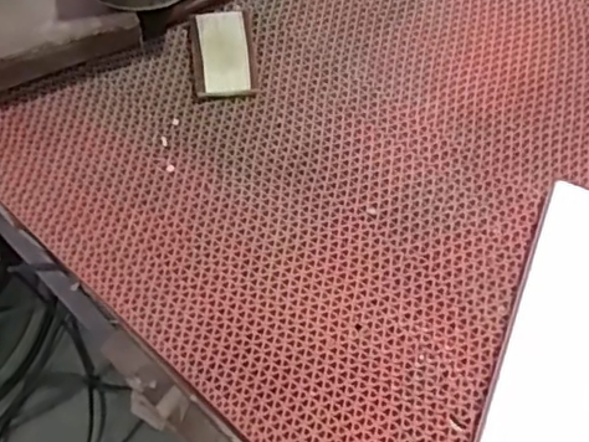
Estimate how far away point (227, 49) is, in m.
0.455
